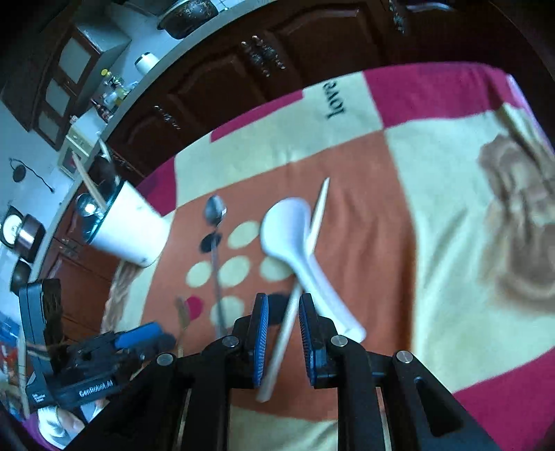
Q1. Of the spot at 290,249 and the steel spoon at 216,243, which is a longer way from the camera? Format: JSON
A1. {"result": "steel spoon at 216,243"}

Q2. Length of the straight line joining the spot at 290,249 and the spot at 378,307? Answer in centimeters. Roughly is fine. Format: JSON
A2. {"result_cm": 9}

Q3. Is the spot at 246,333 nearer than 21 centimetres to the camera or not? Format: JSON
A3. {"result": true}

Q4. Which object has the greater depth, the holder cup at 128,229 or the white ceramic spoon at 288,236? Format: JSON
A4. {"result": "holder cup"}

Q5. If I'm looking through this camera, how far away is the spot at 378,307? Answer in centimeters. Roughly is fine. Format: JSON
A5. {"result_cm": 13}

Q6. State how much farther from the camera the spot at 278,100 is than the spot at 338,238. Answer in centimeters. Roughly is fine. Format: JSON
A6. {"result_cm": 8}

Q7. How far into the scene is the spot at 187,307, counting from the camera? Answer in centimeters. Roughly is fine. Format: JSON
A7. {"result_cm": 22}

